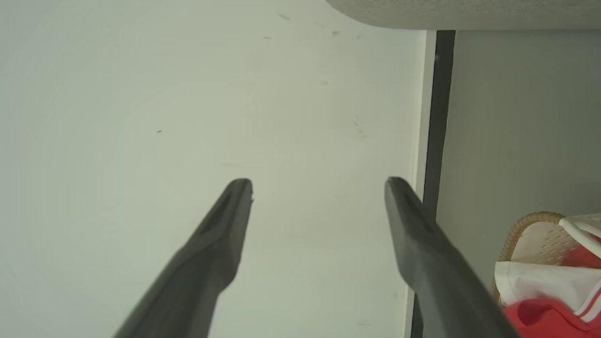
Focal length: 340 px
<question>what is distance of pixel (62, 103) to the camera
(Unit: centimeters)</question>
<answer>59.5 centimeters</answer>
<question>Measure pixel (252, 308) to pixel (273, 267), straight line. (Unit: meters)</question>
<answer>0.136 meters</answer>
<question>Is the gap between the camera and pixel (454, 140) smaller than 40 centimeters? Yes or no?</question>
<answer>no</answer>
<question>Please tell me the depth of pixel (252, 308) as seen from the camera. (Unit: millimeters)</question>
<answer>844 millimeters</answer>
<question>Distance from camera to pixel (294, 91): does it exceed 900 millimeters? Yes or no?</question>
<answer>no</answer>
